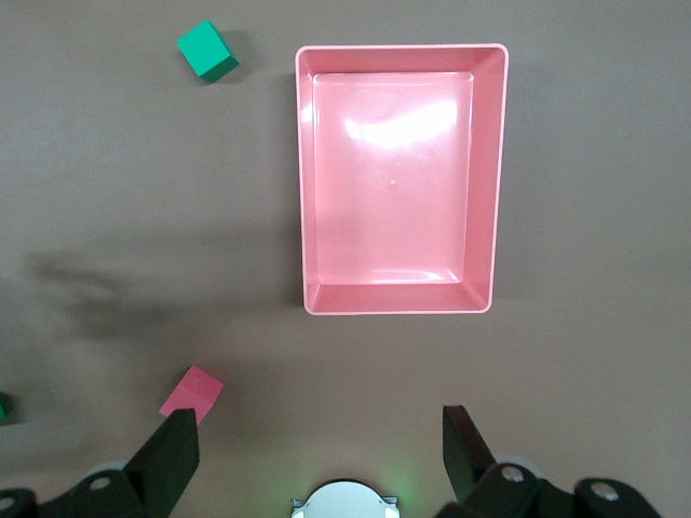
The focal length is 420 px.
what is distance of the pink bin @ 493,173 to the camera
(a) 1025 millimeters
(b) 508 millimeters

b

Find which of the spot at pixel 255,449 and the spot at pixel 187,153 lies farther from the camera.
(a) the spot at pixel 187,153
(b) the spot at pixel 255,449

b

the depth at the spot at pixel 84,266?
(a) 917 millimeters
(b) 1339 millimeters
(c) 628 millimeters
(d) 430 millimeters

c

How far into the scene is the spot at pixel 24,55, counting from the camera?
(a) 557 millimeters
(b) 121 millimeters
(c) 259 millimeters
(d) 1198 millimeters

a

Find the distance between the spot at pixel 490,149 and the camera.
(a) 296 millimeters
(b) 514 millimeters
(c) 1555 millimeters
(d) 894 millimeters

b

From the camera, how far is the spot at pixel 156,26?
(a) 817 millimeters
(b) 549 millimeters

b

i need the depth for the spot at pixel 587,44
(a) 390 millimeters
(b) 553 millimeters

b

